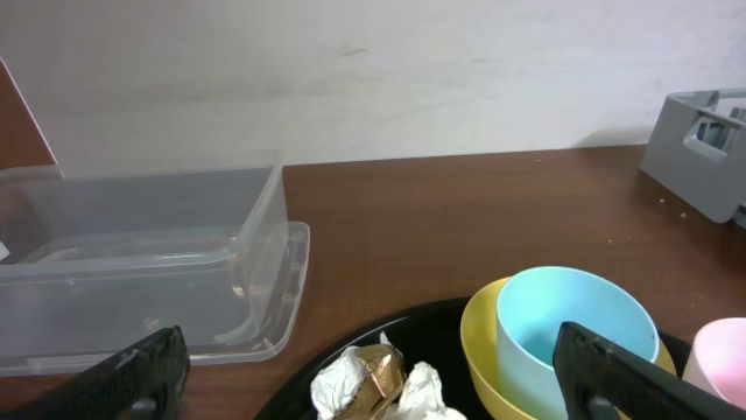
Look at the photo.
Does a forward translation of 30 centimeters carry the gripper's fingertips past the point level with the bowl at (480, 310)? Format: JSON

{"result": true}

Which way — right or left — should the gripper move to back off from the bowl at (480, 310)? Format: JSON

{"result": "left"}

Which lateral direction increases the gripper's distance from the light blue cup at (550, 295)? Format: JSON

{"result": "left"}

Picture the gripper moving 7 centimeters forward the way it points: would its fingertips end up short of the light blue cup at (550, 295)? Format: JSON

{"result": true}

